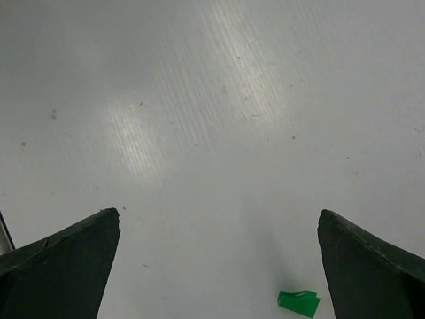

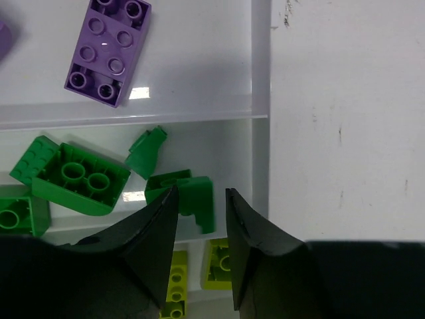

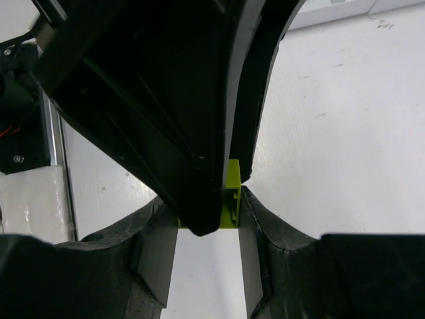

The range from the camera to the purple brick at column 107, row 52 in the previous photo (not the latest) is 15.1 cm.
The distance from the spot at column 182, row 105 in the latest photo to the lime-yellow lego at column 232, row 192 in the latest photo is 5.7 cm.
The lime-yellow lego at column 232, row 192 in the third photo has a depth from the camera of 12.9 cm.
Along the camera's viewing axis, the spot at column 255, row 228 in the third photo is 8.5 cm out.
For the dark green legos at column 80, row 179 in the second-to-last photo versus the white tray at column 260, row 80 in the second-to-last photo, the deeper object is the white tray.
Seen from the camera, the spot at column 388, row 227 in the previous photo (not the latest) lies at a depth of 24.1 cm.
